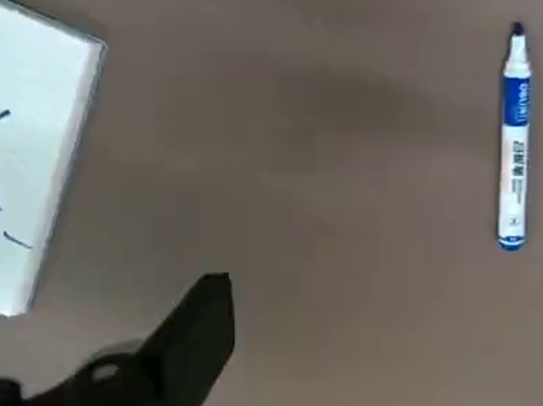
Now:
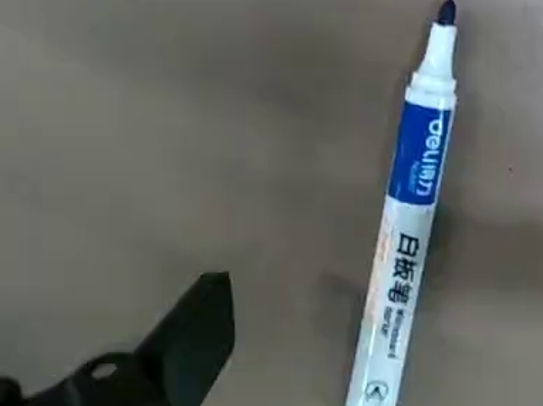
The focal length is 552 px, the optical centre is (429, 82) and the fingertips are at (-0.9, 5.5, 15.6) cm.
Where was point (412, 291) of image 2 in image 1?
[524, 170]
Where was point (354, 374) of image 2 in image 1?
[501, 212]
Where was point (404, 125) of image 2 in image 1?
[505, 89]
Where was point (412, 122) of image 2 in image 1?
[511, 86]
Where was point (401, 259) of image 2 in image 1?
[516, 154]
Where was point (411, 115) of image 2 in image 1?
[509, 83]
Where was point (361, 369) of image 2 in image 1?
[505, 209]
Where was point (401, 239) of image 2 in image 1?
[514, 144]
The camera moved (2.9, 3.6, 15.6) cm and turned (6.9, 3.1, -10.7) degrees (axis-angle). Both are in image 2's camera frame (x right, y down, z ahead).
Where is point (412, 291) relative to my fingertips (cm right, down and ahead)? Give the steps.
In image 1: (524, 170)
Lens distortion: small
Corrected for the turn = (524, 170) rotated by (-6.9, -3.1, 10.7) degrees = (471, 252)
Shift in x = 471 - 412 = 59 px
Pixels from centre = 471 - 429 = 42 px
Depth = (focal length * move right - pixels from centre * move ahead) / shift = (552 * 2.9 - 42 * 15.6) / 59 = (1600.8 - 655.2) / 59 = 945.6 / 59 = 16.0 cm
Right of the camera = (x - centre x) * depth / focal length = (412 - 429) * 16.0 / 552 = -0.5 cm
Down from the camera = (y - centre y) * depth / focal length = (291 - 82) * 16.0 / 552 = 6.1 cm
Offset = (right, down, depth) - fingertips = (-0.5, 6.1, 16.0) - (-0.9, 5.5, 15.6) = (0.4, 0.6, 0.4) cm
Between the fingers? yes
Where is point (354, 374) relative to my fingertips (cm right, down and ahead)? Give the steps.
In image 1: (501, 212)
Lens distortion: small
Corrected for the turn = (501, 212) rotated by (-6.9, -3.1, 10.7) degrees = (441, 292)
Shift in x = 441 - 354 = 87 px
Pixels from centre = 441 - 429 = 12 px
Depth = (focal length * move right - pixels from centre * move ahead) / shift = (552 * 2.9 - 12 * 15.6) / 87 = (1600.8 - 187.2) / 87 = 1413.6 / 87 = 16.2 cm
Right of the camera = (x - centre x) * depth / focal length = (354 - 429) * 16.2 / 552 = -2.2 cm
Down from the camera = (y - centre y) * depth / focal length = (374 - 82) * 16.2 / 552 = 8.6 cm
Offset = (right, down, depth) - fingertips = (-2.2, 8.6, 16.2) - (-0.9, 5.5, 15.6) = (-1.3, 3.1, 0.6) cm
Between the fingers? no
